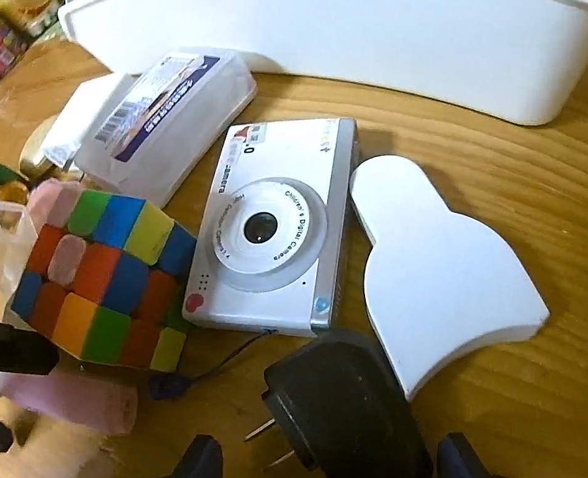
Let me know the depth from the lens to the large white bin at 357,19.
Approximately 14.0 cm
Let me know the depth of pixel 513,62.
Approximately 12.1 cm
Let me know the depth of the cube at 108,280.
Approximately 10.8 cm
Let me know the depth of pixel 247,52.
Approximately 19.0 cm
